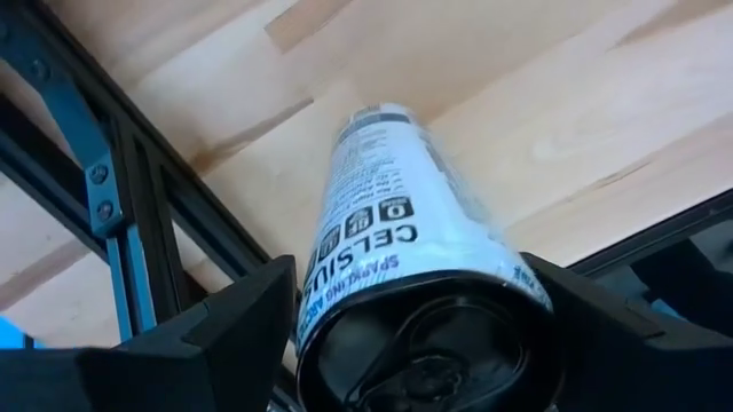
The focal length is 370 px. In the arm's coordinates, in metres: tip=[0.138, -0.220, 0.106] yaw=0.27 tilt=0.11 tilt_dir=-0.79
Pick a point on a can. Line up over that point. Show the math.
Can: pixel (426, 337)
Spot straight below the gripper: (403, 273)
Gap right in the image ≈ 0.000 m
Gap up in the image ≈ 0.007 m, after correcting for the viewing angle (in raw pixels, the point is below the landing spot)
Image right, in the arm's axes = (cos(yaw), sin(yaw)) = (cos(0.27), sin(0.27)) = (0.964, 0.267)
Image up, in the arm's axes = (-sin(yaw), cos(yaw)) = (-0.267, 0.964)
Move = gap right × image right + gap up × image up = 0.000 × (0.964, 0.267) + 0.007 × (-0.267, 0.964) = (-0.002, 0.007) m
Goal = tip + move = (0.138, -0.220) + (-0.002, 0.007) = (0.136, -0.213) m
Distance to move = √((-0.002)² + 0.007²) = 0.007 m
Lined up before the move (within 0.02 m)? 0.007 < 0.02, so yes
